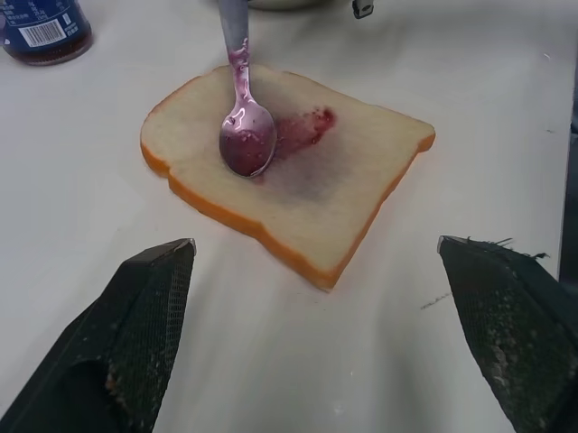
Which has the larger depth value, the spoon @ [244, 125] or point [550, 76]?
point [550, 76]

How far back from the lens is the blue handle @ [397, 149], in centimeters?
blue handle not found

